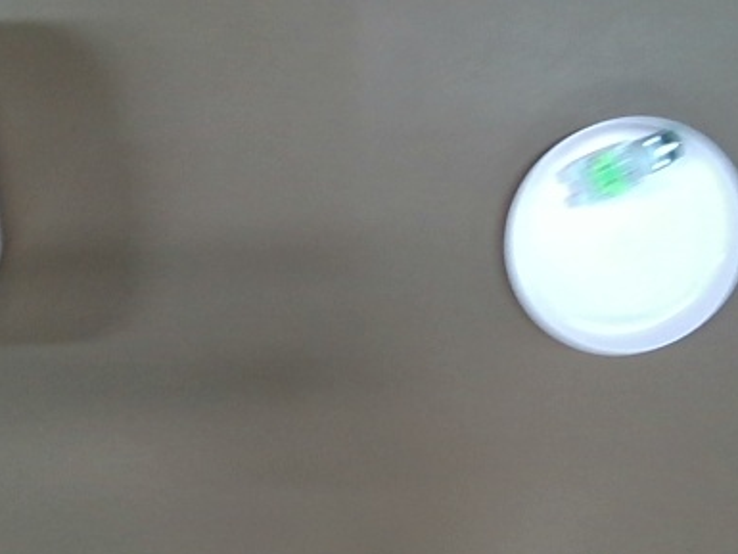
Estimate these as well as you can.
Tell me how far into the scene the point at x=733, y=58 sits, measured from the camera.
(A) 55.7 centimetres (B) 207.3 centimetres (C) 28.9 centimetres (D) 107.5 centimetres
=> (A) 55.7 centimetres
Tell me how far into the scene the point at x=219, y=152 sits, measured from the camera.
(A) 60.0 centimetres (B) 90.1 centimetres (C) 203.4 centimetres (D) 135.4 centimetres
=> (A) 60.0 centimetres
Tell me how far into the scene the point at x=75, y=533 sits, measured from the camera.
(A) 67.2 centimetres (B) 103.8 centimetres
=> (A) 67.2 centimetres
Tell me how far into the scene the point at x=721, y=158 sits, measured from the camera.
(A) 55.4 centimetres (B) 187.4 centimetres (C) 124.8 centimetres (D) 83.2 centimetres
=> (A) 55.4 centimetres
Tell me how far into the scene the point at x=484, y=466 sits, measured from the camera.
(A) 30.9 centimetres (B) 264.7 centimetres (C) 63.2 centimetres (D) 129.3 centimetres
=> (C) 63.2 centimetres
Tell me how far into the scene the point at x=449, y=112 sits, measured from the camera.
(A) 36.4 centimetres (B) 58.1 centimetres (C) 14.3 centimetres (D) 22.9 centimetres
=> (B) 58.1 centimetres
